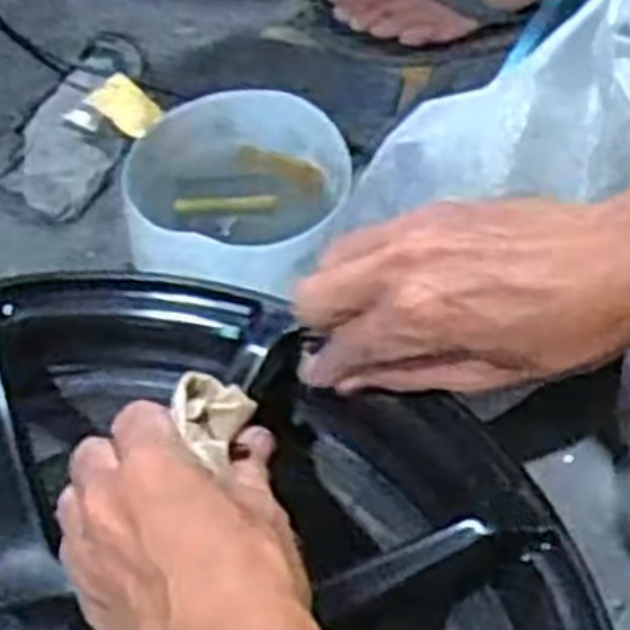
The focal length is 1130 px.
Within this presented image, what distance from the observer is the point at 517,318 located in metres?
0.431

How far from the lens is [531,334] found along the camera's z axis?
43.2 centimetres

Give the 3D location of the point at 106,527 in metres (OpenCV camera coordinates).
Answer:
(-0.077, 0.078, 0.410)

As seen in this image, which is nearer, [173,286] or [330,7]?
[173,286]

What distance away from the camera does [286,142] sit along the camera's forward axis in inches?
32.05

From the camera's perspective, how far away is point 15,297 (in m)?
0.530

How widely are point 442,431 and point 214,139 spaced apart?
384mm

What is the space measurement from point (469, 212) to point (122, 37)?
1.846 feet

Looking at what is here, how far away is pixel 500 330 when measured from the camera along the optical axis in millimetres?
433

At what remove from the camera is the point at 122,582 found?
0.401 meters

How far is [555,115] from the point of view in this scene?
68.8 centimetres

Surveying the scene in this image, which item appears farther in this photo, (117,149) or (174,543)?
(117,149)

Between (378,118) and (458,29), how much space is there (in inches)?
4.08

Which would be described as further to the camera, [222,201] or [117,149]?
[117,149]

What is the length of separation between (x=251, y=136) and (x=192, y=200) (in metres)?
0.067

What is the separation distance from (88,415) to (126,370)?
0.106 ft

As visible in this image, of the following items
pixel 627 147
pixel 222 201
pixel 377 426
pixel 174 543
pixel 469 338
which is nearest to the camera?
pixel 174 543

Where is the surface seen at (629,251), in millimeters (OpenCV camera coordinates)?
(116, -23, 426)

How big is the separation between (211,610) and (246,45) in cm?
65.9

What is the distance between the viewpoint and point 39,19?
3.081 ft

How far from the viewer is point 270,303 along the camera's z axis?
527 mm

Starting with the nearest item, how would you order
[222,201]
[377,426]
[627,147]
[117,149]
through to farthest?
[377,426], [627,147], [222,201], [117,149]

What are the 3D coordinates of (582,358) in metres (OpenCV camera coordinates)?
(0.102, 0.017, 0.437)
